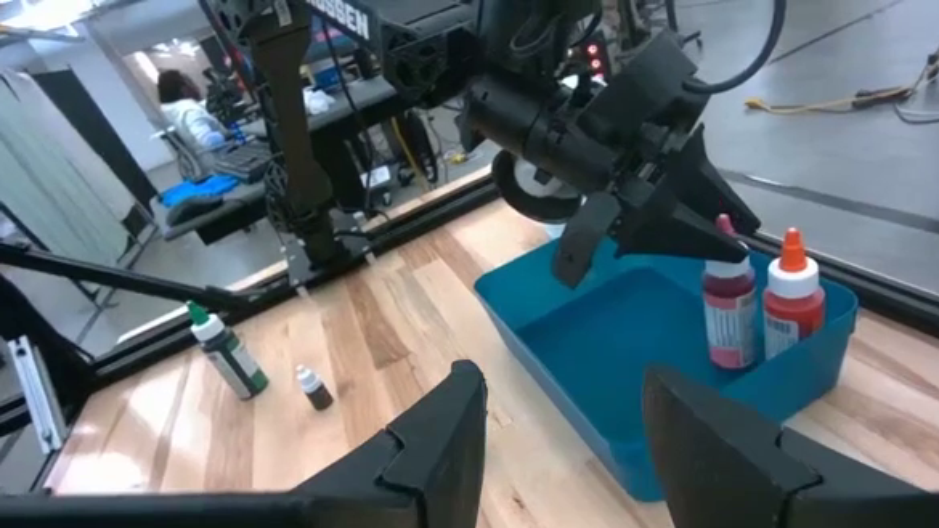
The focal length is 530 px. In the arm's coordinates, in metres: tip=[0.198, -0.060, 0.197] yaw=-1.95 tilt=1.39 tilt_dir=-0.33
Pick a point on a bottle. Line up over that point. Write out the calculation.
Bottle: at (793, 296)
Spot straight below the gripper: below the picture
Offset right in the picture ≈ 0.128 m
Offset up in the picture ≈ 0.186 m
Picture right, in the arm's axes = (cos(yaw), sin(yaw)) = (cos(-1.95), sin(-1.95)) = (-0.370, -0.929)
Picture up, in the arm's axes = (-sin(yaw), cos(yaw)) = (0.929, -0.370)
Move = offset right × picture right + offset up × picture up = 0.128 × (-0.370, -0.929) + 0.186 × (0.929, -0.370) = (0.125, -0.188) m
New position = tip + move = (0.198, -0.060) + (0.125, -0.188) = (0.323, -0.248) m
Length of the move = √(0.125² + (-0.188)²) = 0.226 m
Lined up already (within 0.02 m)? 0.226 ≥ 0.02, so no
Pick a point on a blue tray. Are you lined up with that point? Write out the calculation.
Blue tray: at (589, 334)
Spot straight below the gripper: below the picture
Offset right in the picture ≈ 0.001 m
Offset up in the picture ≈ 0.309 m
Picture right, in the arm's axes = (cos(yaw), sin(yaw)) = (cos(-1.95), sin(-1.95)) = (-0.370, -0.929)
Picture up, in the arm's axes = (-sin(yaw), cos(yaw)) = (0.929, -0.370)
Move = offset right × picture right + offset up × picture up = 0.001 × (-0.370, -0.929) + 0.309 × (0.929, -0.370) = (0.287, -0.115) m
New position = tip + move = (0.198, -0.060) + (0.287, -0.115) = (0.485, -0.175) m
Length of the move = √(0.287² + (-0.115)²) = 0.309 m
Lined up (within 0.02 m)? 0.309 ≥ 0.02, so no
